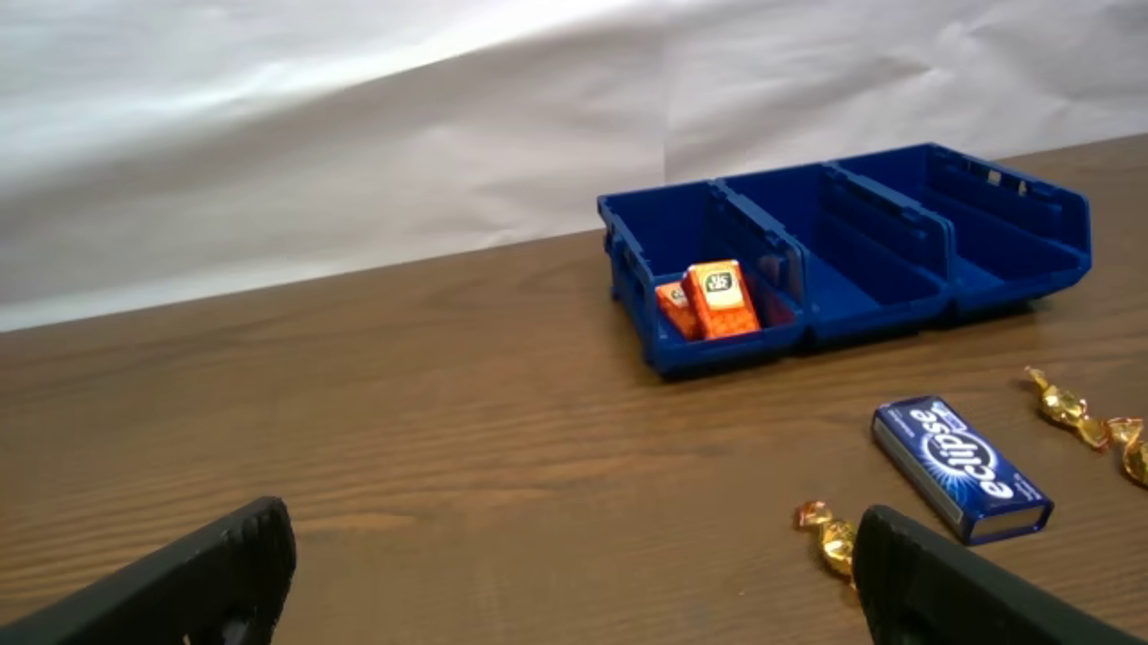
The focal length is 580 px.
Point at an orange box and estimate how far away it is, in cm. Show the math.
Pixel: (714, 289)
Endpoints: (706, 264), (731, 333)
Span in pixels = sqrt((731 - 706)^2 + (333 - 264)^2) = 73 px
Real span ≈ 5.2 cm
Depth = focal length * real span / span in pixels = 580 * 5.2 / 73 = 41.3 cm
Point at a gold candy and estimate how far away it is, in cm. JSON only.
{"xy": [815, 518], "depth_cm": 28.1}
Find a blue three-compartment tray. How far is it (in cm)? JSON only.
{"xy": [883, 240], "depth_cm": 42.5}
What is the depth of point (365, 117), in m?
0.537
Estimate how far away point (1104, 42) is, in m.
0.622
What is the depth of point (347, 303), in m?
0.549
